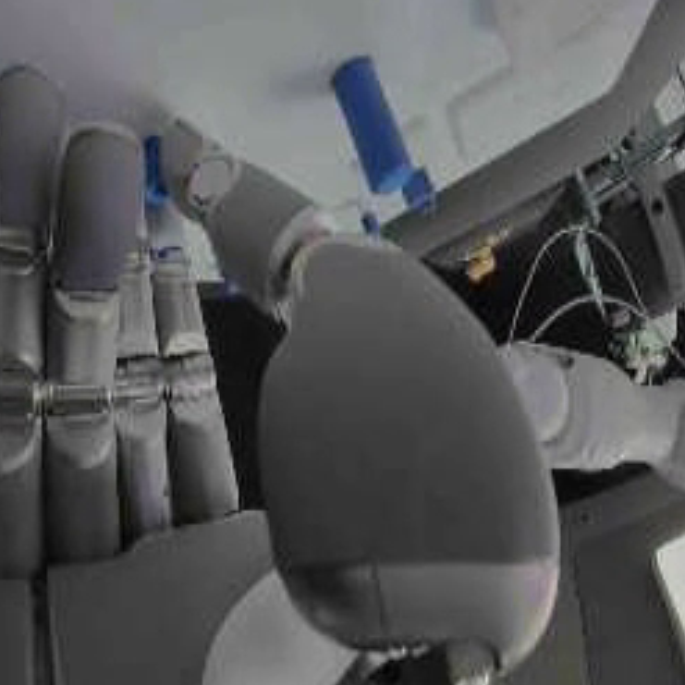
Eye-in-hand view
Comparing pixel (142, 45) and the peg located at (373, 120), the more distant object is the peg located at (373, 120).
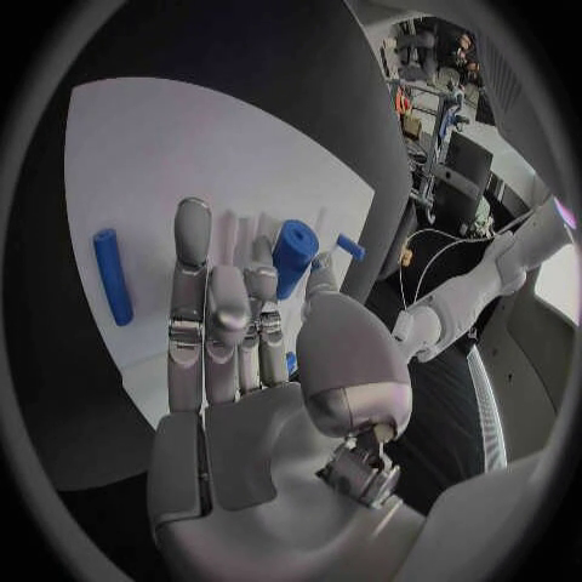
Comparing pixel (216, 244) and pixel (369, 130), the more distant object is pixel (369, 130).
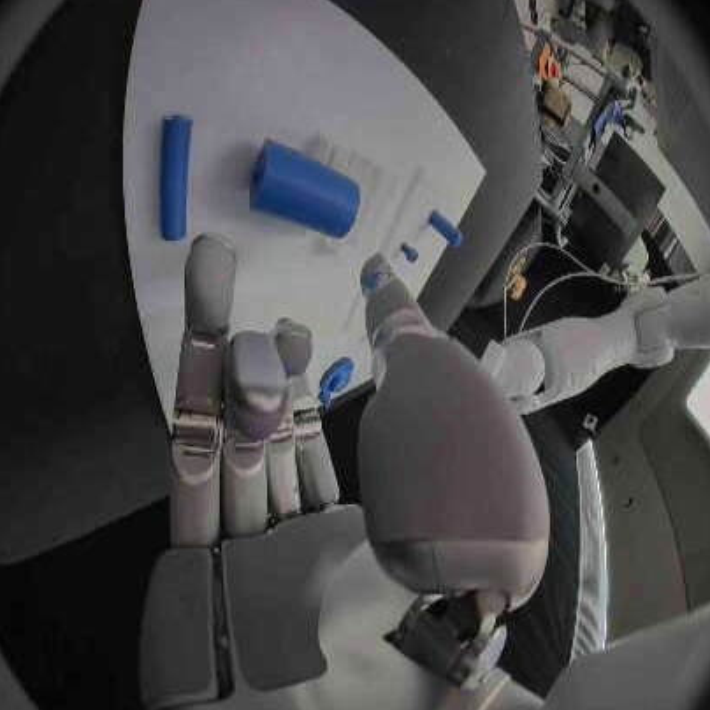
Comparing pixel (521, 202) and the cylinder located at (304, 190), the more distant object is pixel (521, 202).
